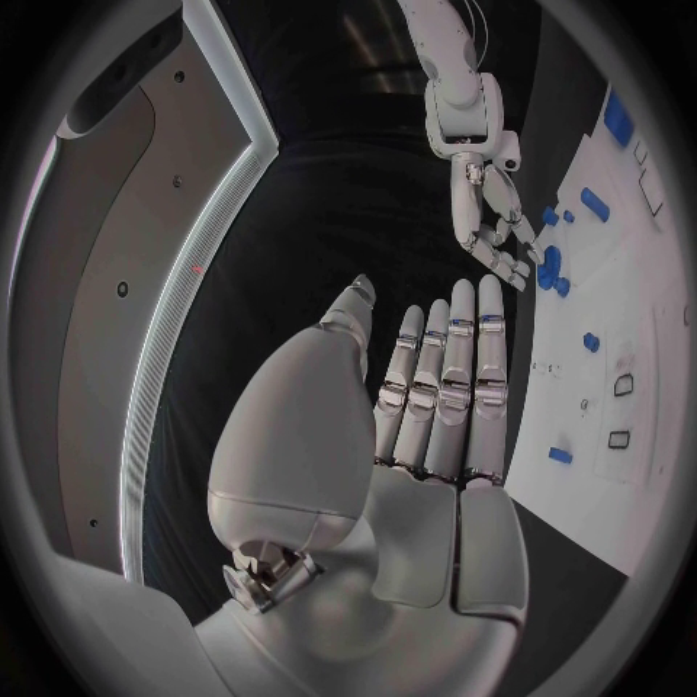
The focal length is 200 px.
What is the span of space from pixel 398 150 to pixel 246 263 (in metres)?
0.993

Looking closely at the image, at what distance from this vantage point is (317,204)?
0.902 meters

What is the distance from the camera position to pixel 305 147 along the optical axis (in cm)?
111.4

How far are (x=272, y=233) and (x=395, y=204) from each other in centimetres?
65.1

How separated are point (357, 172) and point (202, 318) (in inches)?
42.85

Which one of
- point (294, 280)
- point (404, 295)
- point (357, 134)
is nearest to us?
point (404, 295)

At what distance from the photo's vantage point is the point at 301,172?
103.0cm

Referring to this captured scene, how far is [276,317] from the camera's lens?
0.801m

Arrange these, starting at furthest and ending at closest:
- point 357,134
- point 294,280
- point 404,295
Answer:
1. point 357,134
2. point 294,280
3. point 404,295

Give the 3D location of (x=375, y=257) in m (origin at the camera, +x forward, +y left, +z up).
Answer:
(0.736, -0.089, 0.288)

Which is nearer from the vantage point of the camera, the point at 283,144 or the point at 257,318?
the point at 257,318

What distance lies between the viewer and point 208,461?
0.715m

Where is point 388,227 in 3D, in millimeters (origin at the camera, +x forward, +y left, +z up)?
(753, -150, 409)

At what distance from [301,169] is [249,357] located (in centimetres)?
100.1

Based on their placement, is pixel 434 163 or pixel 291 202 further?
pixel 291 202

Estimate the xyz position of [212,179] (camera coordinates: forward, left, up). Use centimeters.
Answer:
(86.8, 87.9, 85.7)

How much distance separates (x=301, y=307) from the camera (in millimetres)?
778

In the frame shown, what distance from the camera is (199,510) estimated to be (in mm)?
663

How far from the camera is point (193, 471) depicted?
0.719m

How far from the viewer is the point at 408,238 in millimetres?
716

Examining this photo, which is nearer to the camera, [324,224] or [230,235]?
[324,224]

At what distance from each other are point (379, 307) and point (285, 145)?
1.453m

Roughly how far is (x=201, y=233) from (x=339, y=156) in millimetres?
929
